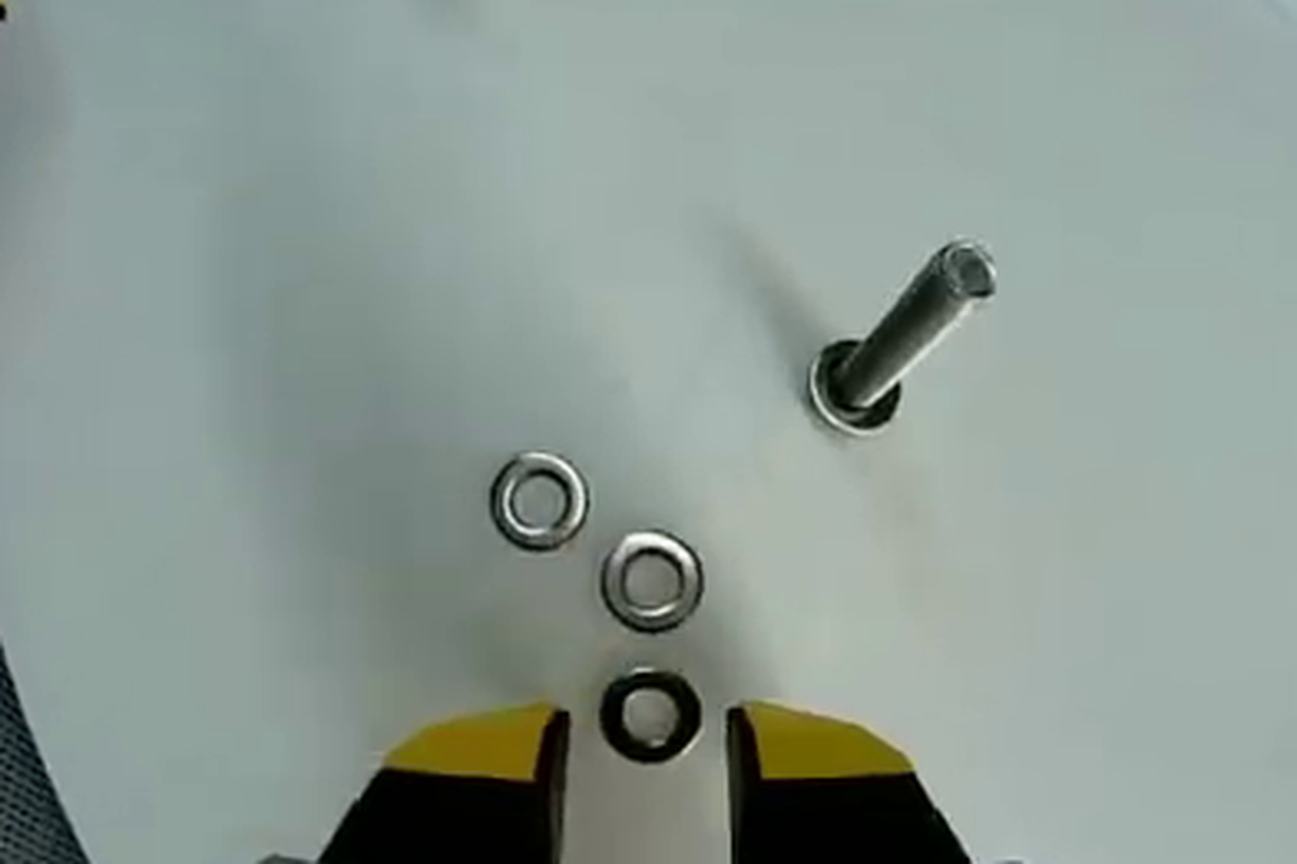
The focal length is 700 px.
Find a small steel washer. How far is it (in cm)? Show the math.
Position in the image: (540, 537)
Edge pixels: (505, 467), (573, 535)
Span in the image = √((573 − 505)² + (535 − 467)²) = 96 px
True span ≈ 1.9 cm
Depth = focal length × true span / span in the image = 700 × 1.9 / 96 = 13.9 cm
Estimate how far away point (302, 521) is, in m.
0.139
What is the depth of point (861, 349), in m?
0.123
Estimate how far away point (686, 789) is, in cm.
12.2
